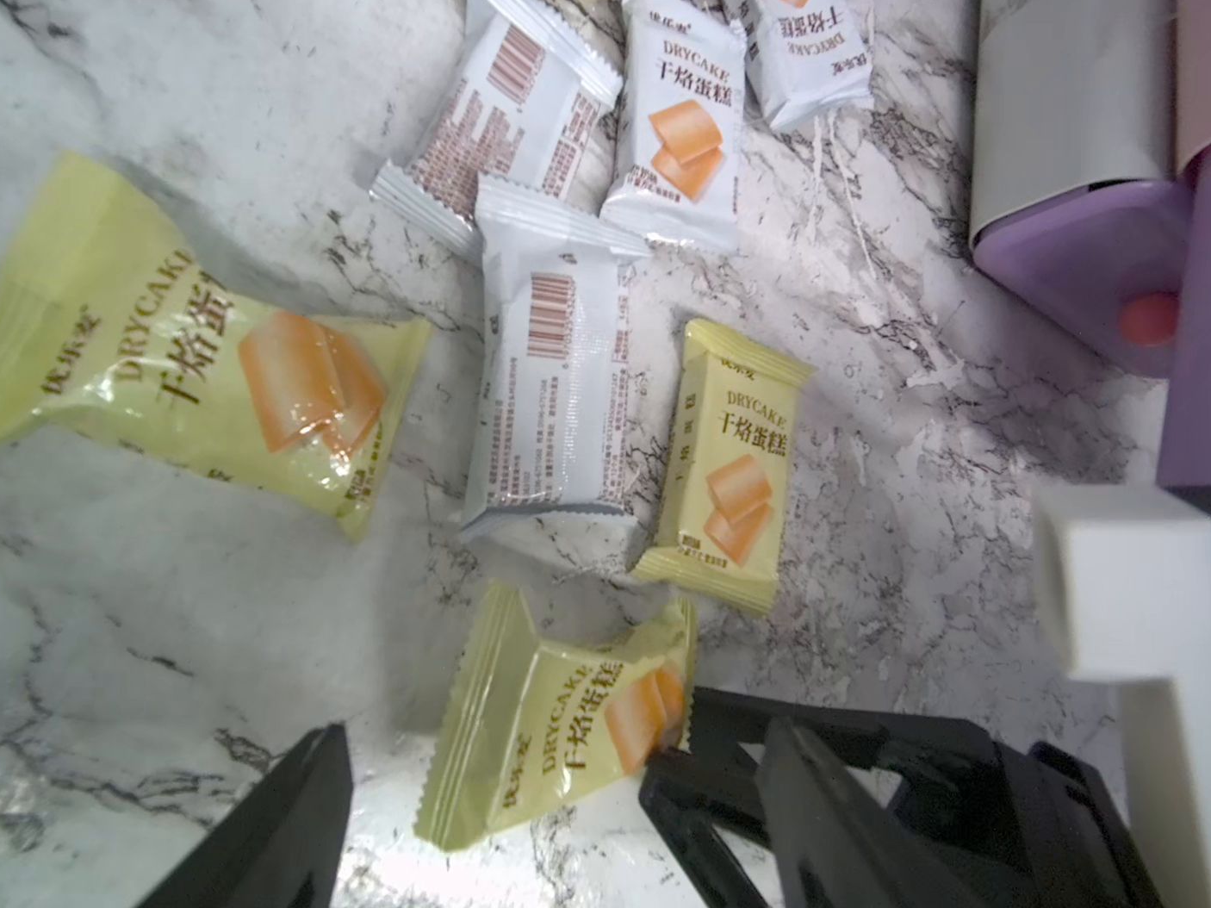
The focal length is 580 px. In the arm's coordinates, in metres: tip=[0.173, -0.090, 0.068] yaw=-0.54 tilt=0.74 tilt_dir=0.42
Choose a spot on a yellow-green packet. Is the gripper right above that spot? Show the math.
Yellow-green packet: at (561, 714)
Going straight down, the gripper lands at: (437, 662)
Offset right in the image ≈ 0.018 m
Offset up in the image ≈ -0.004 m
Image right, in the arm's axes = (cos(yaw), sin(yaw)) = (cos(-0.54), sin(-0.54)) = (0.858, -0.514)
Image up, in the arm's axes = (-sin(yaw), cos(yaw)) = (0.514, 0.858)
Move = offset right · image right + offset up · image up = 0.018 · (0.858, -0.514) + (-0.004) · (0.514, 0.858) = (0.013, -0.013) m
New position = tip + move = (0.173, -0.090) + (0.013, -0.013) = (0.186, -0.103) m
Distance to move = √(0.013² + (-0.013)²) = 0.018 m
Lined up (within 0.02 m)? 0.018 < 0.02, so yes
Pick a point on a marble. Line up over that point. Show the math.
Marble: at (27, 643)
Going straight down, the gripper lands at: (437, 662)
Offset right in the image ≈ -0.084 m
Offset up in the image ≈ 0.013 m
Image right, in the arm's axes = (cos(yaw), sin(yaw)) = (cos(-0.54), sin(-0.54)) = (0.858, -0.514)
Image up, in the arm's axes = (-sin(yaw), cos(yaw)) = (0.514, 0.858)
Move = offset right · image right + offset up · image up = -0.084 · (0.858, -0.514) + 0.013 · (0.514, 0.858) = (-0.065, 0.054) m
New position = tip + move = (0.173, -0.090) + (-0.065, 0.054) = (0.108, -0.036) m
Distance to move = √((-0.065)² + 0.054²) = 0.085 m
Lined up before the move (within 0.02 m)? 0.085 ≥ 0.02, so no
